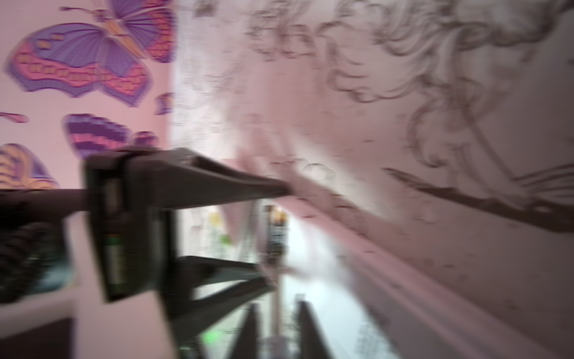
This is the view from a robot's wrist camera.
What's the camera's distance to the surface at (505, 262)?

7.9 cm

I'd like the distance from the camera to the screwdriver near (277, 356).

6.7 cm

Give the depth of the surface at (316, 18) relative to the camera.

13.5 cm

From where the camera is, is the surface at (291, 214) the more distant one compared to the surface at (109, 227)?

yes

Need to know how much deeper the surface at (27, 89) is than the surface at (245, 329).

26.9 cm

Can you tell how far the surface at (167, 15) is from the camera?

40.2 cm

